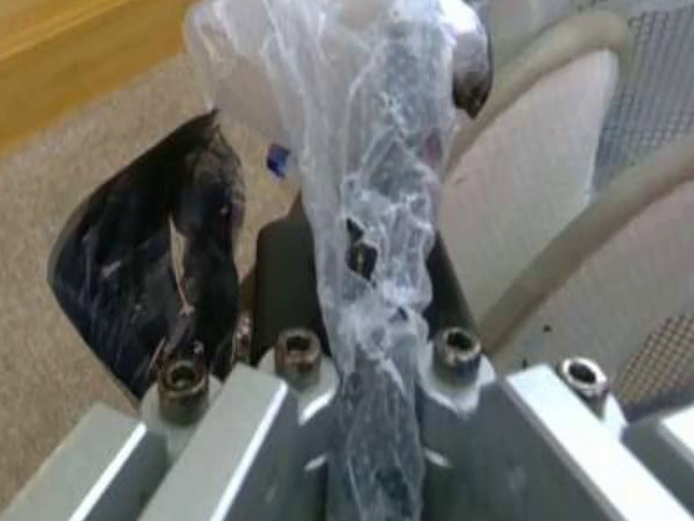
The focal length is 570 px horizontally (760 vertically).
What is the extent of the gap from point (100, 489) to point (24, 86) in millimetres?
559

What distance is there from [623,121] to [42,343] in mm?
447

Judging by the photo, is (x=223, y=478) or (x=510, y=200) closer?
(x=223, y=478)

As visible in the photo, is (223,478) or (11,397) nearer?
(223,478)

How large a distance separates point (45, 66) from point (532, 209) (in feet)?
1.78

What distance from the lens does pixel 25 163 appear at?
546 mm

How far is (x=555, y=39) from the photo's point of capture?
146 millimetres

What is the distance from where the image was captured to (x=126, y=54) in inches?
24.80

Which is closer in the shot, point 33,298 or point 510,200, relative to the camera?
point 510,200

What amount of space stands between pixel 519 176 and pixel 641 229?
0.03m

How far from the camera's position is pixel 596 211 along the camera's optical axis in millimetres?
153

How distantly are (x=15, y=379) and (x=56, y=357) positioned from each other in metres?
0.03

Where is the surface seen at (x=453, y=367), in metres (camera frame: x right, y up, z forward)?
(0.017, -0.013, 0.099)

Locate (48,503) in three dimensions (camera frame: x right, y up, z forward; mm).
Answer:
(-38, -23, 71)

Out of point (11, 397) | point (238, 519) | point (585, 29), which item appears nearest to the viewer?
point (238, 519)

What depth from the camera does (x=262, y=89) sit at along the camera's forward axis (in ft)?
0.34

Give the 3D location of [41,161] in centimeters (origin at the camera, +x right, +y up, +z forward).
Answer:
(-31.3, 7.6, 55.4)

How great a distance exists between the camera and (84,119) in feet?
1.98

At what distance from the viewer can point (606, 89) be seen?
15.5 cm

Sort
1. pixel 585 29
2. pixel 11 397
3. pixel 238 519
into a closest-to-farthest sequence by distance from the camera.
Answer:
pixel 238 519
pixel 585 29
pixel 11 397

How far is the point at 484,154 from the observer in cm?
14.9

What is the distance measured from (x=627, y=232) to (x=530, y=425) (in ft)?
0.28

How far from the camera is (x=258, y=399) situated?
0.09m
